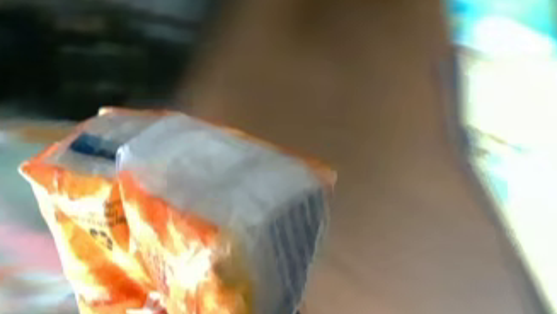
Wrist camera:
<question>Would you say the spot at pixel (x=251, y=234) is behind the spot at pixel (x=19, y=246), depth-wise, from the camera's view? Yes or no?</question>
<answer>no</answer>
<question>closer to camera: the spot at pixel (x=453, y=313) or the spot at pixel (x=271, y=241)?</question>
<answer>Looks like the spot at pixel (x=271, y=241).</answer>
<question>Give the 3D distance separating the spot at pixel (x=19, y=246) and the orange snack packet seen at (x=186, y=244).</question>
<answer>It's about 109.2 cm.</answer>
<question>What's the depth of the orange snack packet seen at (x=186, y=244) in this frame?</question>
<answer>About 7.5 cm from the camera.</answer>
